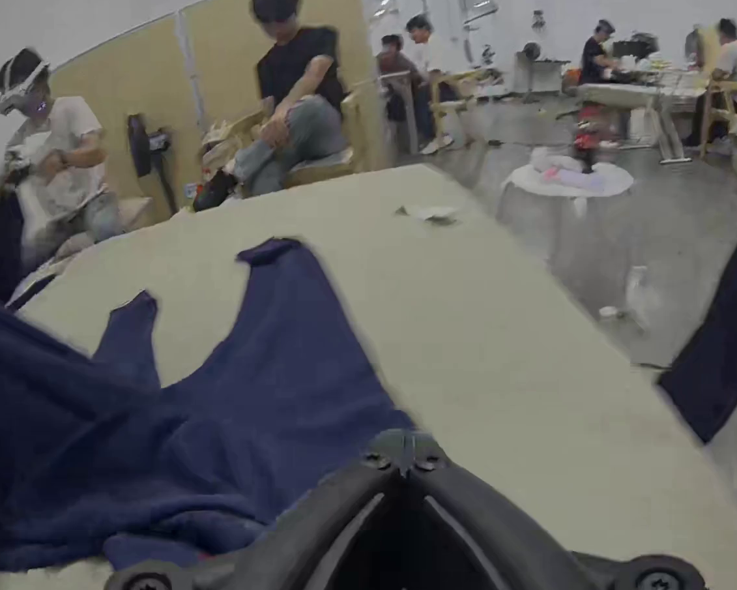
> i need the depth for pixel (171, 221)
about 105.8 centimetres
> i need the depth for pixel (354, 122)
about 139.0 centimetres
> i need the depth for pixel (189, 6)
about 145.7 centimetres
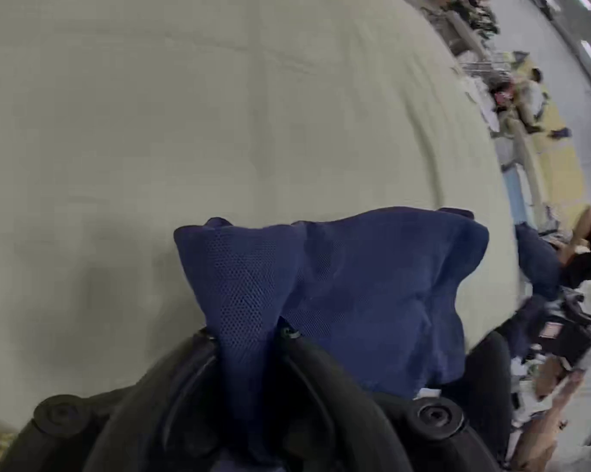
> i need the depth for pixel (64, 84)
about 12.0 centimetres
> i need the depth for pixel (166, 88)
about 16.9 centimetres
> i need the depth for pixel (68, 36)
about 11.4 centimetres
